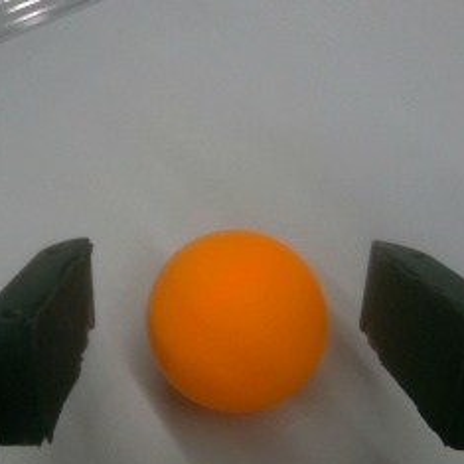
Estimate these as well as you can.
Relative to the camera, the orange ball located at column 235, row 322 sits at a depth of 8.8 centimetres.
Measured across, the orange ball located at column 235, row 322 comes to 4.0 centimetres.
